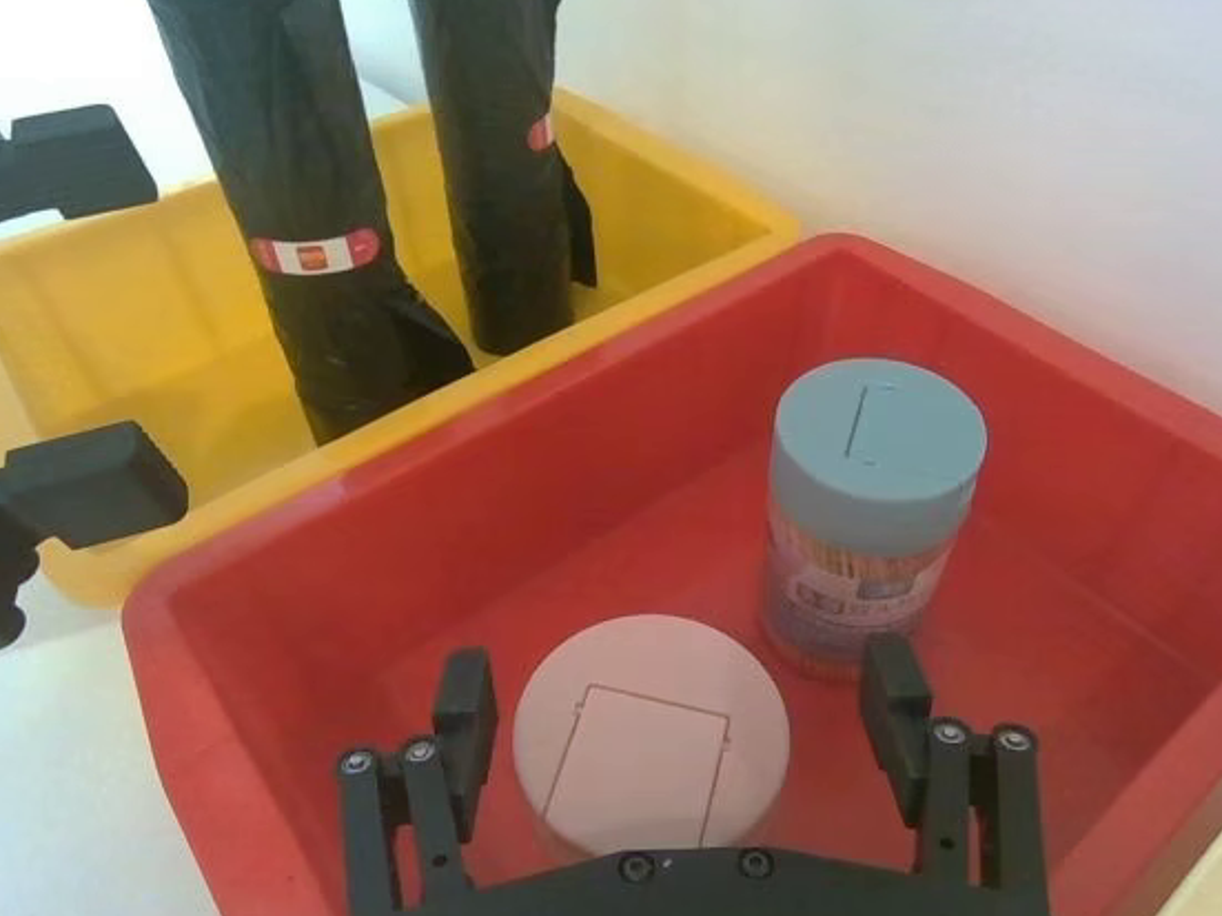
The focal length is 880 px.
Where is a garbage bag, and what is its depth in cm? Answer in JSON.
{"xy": [284, 171], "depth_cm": 21.3}
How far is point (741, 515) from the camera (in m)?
0.281
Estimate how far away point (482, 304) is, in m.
0.319
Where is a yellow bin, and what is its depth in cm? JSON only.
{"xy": [151, 307], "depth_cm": 31.9}
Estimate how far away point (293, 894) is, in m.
0.147
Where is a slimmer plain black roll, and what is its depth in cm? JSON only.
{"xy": [497, 149], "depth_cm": 27.6}
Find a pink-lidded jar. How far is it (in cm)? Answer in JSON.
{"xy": [648, 737], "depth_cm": 15.2}
